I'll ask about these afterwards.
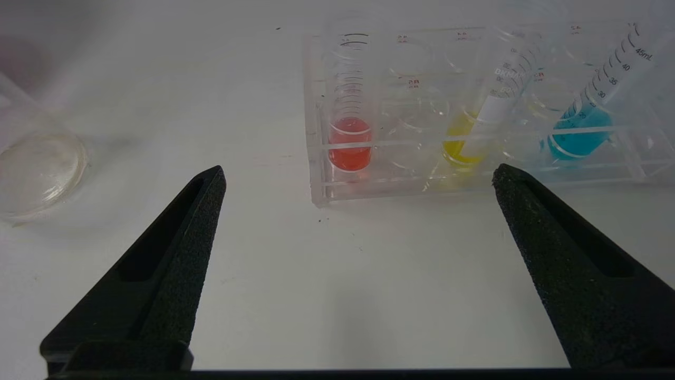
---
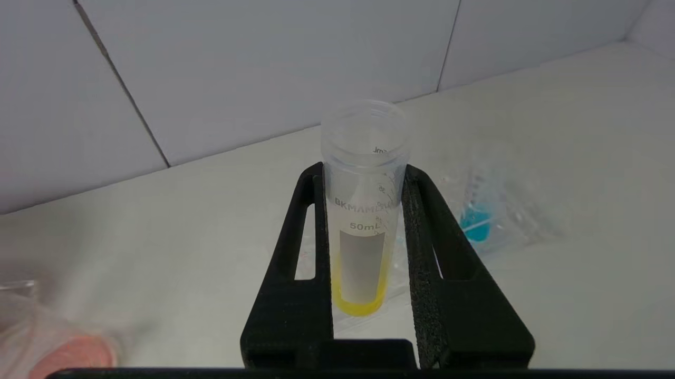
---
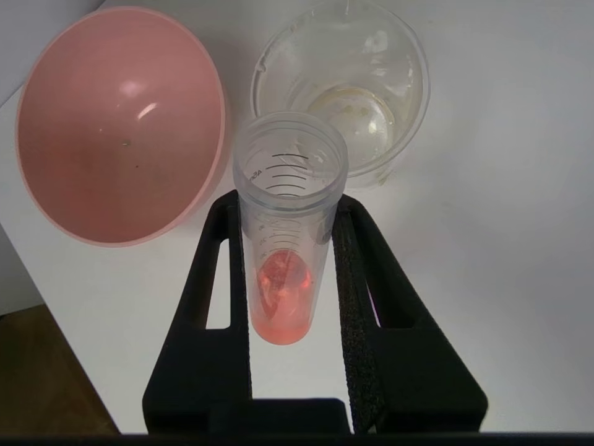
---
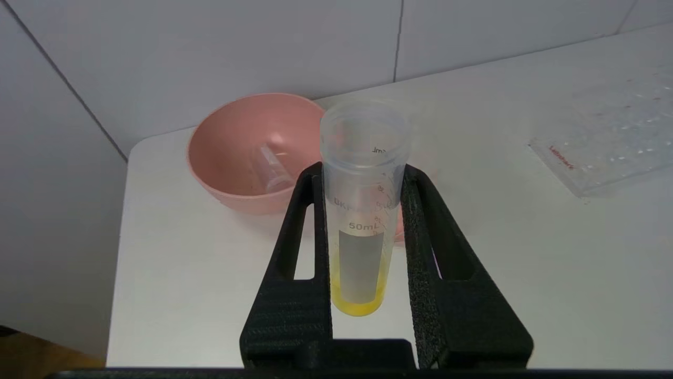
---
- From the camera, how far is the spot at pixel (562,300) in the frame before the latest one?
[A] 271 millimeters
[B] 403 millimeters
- A
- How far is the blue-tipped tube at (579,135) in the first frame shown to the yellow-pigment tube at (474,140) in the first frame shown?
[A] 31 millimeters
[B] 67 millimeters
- B
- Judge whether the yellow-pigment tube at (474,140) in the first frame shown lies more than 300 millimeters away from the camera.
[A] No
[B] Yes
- A
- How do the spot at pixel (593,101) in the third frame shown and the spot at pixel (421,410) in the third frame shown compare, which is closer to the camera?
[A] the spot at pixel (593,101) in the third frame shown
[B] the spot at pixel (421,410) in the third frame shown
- B
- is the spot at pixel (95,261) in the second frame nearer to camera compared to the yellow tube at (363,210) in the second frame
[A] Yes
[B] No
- B
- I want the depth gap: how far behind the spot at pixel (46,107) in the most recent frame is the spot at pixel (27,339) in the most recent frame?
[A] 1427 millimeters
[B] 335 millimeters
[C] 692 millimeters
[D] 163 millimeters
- C
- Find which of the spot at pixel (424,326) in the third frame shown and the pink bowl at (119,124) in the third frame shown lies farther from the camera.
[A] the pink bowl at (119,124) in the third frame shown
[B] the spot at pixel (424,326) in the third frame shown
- A
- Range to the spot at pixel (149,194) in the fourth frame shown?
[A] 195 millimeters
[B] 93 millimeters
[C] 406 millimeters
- C
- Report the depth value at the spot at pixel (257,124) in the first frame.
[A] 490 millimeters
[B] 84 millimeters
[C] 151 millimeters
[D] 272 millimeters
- D
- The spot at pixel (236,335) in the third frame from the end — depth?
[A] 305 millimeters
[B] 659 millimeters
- A
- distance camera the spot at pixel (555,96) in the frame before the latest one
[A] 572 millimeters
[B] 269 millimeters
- B
